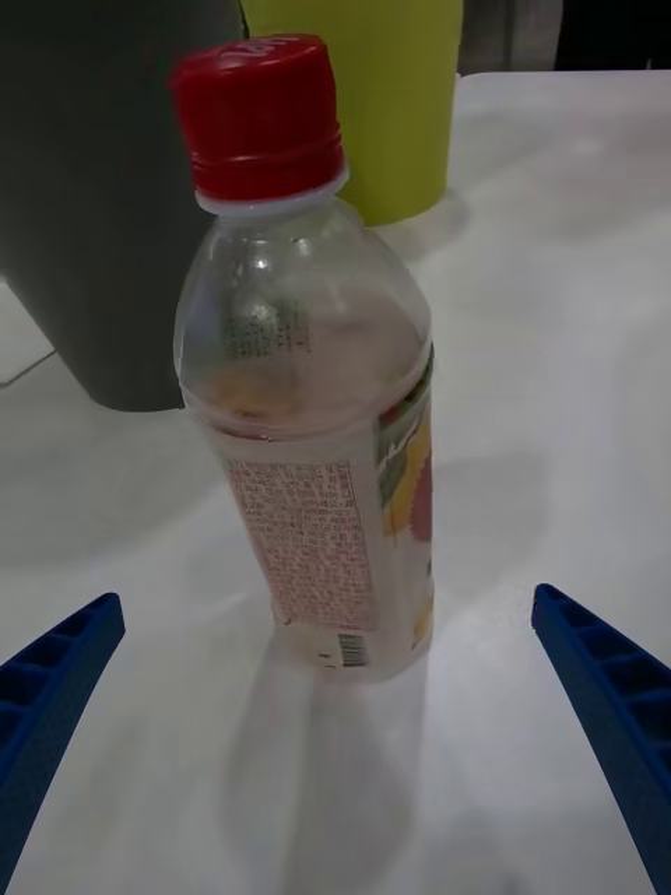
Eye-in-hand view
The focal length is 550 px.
Question: Measured side to side, is the bottle at (311, 365) larger than 0.1m? Reply YES or NO.
Answer: NO

Question: Measured side to side, is the red cap at (259, 119) larger than 0.05m? Reply YES or NO.
Answer: NO

Question: Given the bottle at (311, 365) and the red cap at (259, 119), return the one farther from the camera.
Answer: The bottle

Question: I'm wondering how far the red cap at (259, 119) is from the bottle at (311, 365).
Answer: 0.047m

